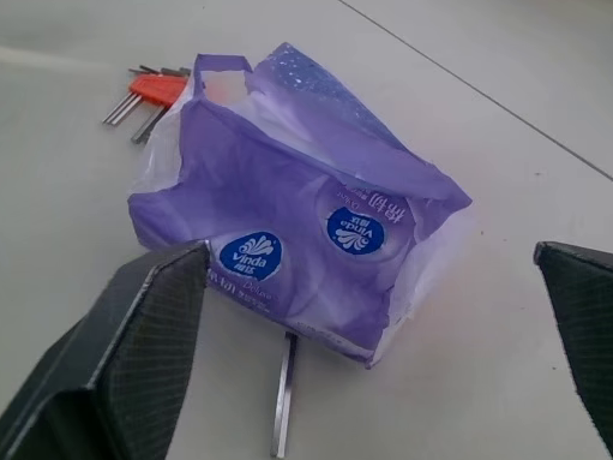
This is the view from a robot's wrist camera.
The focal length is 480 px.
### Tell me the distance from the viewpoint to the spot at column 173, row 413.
The camera depth at the spot at column 173, row 413 is 79 mm.

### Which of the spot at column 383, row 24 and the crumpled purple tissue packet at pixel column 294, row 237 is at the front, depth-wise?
Comparing how far the spot at column 383, row 24 and the crumpled purple tissue packet at pixel column 294, row 237 are from the camera, the nearer is the crumpled purple tissue packet at pixel column 294, row 237.

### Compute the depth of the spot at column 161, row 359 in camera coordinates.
The estimated depth of the spot at column 161, row 359 from the camera is 74 mm.

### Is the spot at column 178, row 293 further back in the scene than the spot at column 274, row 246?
Nope

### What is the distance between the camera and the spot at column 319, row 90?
Judging by eye, the spot at column 319, row 90 is 214 mm from the camera.

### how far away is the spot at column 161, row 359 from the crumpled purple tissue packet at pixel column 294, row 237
The vector from the crumpled purple tissue packet at pixel column 294, row 237 to the spot at column 161, row 359 has a length of 116 mm.

